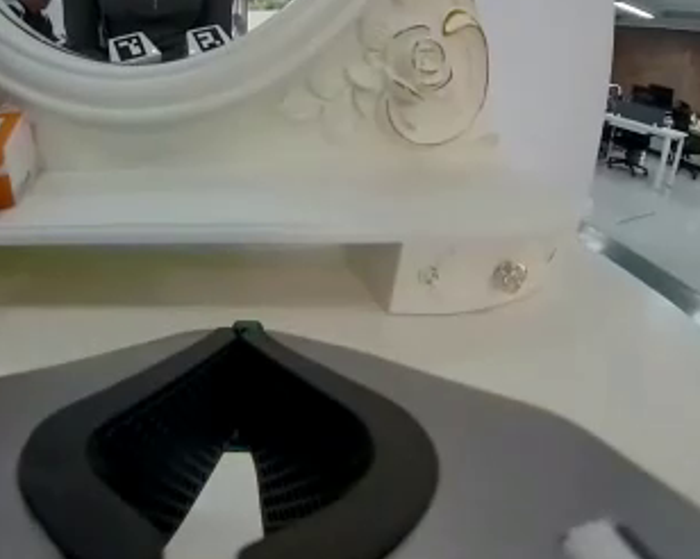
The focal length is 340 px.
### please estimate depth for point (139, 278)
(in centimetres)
27.3

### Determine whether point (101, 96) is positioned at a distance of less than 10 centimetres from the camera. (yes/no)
No

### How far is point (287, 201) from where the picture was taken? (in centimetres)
23.7

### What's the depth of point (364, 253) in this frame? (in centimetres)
31.5

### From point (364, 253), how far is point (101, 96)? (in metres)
0.266

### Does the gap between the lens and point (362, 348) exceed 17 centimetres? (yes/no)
Yes

